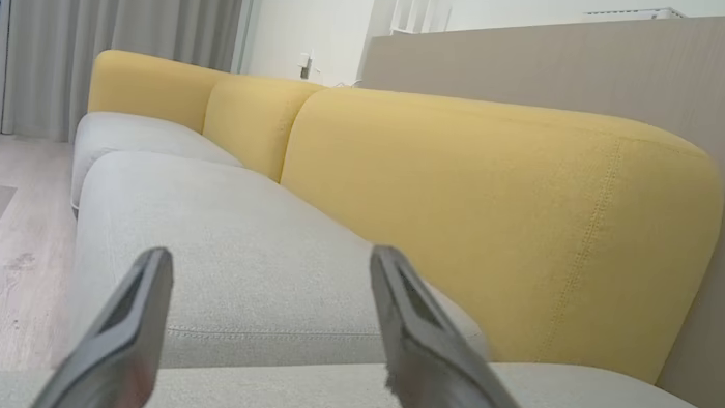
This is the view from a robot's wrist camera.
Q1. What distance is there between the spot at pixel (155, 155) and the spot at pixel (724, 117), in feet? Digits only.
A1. 4.0

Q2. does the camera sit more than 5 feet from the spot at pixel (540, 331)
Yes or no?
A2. no

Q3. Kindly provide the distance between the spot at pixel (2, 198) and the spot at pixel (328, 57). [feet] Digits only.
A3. 4.7

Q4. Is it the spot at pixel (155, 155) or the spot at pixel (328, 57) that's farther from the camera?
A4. spot at pixel (328, 57)

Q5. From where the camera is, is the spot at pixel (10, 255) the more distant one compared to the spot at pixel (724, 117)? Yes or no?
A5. yes

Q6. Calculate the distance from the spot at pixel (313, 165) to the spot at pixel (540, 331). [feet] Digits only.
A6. 2.8

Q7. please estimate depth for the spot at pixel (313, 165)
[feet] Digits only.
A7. 4.9

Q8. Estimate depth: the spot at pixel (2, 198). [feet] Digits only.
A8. 5.6

